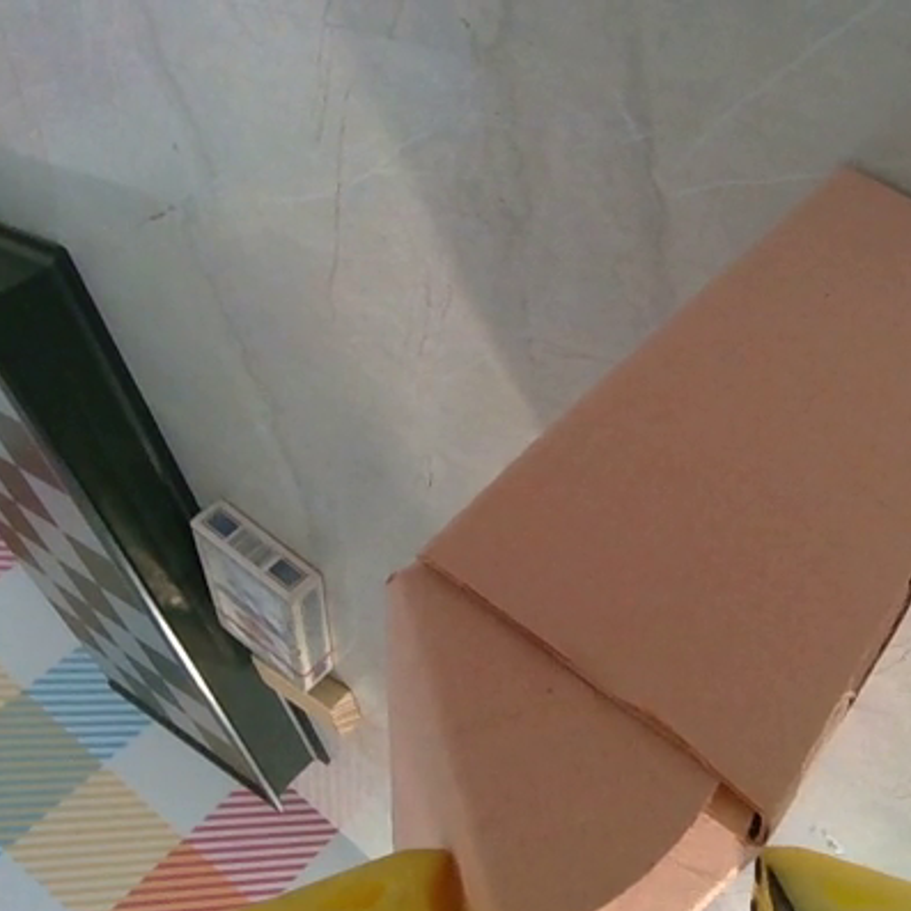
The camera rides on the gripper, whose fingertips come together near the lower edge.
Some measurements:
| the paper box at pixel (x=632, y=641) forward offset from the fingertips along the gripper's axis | 0.7 cm |
